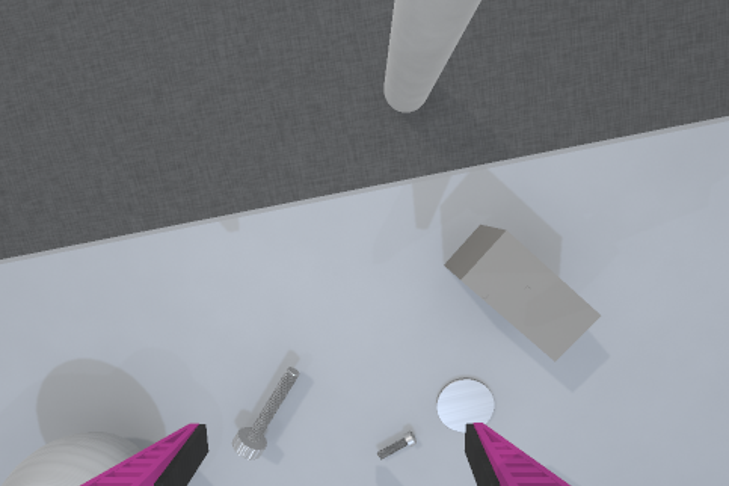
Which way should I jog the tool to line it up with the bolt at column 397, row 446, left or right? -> right
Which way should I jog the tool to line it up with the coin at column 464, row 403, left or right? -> right
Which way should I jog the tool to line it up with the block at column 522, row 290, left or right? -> right
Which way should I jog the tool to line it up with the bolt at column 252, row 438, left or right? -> left
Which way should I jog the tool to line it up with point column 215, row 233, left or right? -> left
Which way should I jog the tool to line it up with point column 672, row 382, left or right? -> right
